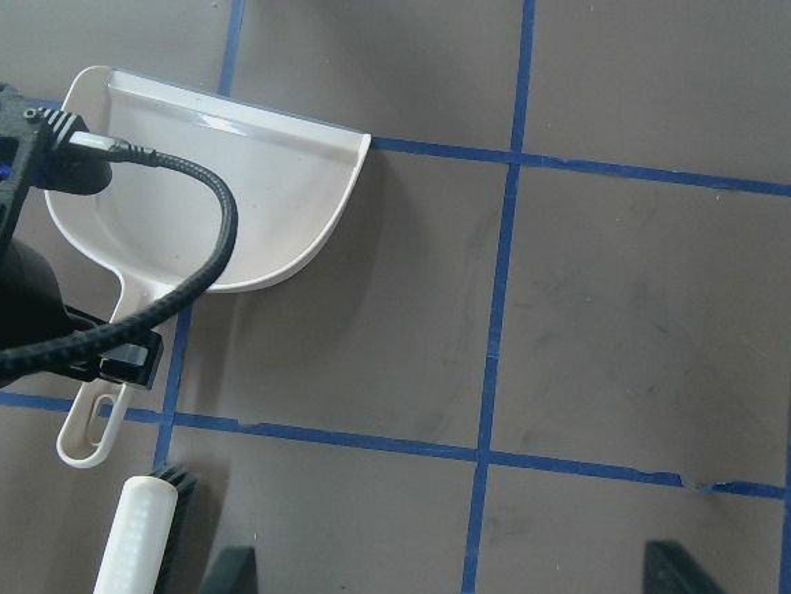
Input: In a straight line, how far is the dustpan at pixel column 289, row 167 from the fingertips? Round it. Write numbers in words.
Output: Forty centimetres
Input: Along the gripper's forward direction, how far do the fingertips have left to the white brush handle at pixel column 145, row 509? Round it. Write numbers in words.
Output: Twenty-six centimetres
Input: lateral delta fingertips to the white brush handle at pixel column 145, row 509
Round it. Write numbers in words.
Output: Eighteen centimetres to the left
